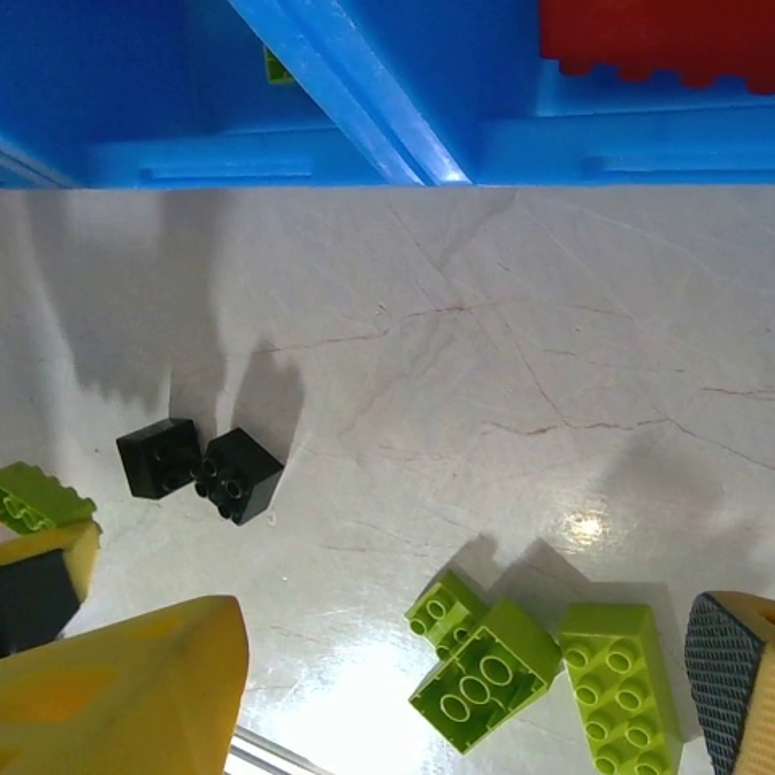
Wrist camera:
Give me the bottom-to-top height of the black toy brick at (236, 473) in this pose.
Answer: 0.023 m.
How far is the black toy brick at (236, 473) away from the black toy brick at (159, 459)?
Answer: 0.045 m.
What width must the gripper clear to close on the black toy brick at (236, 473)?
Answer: 0.038 m.
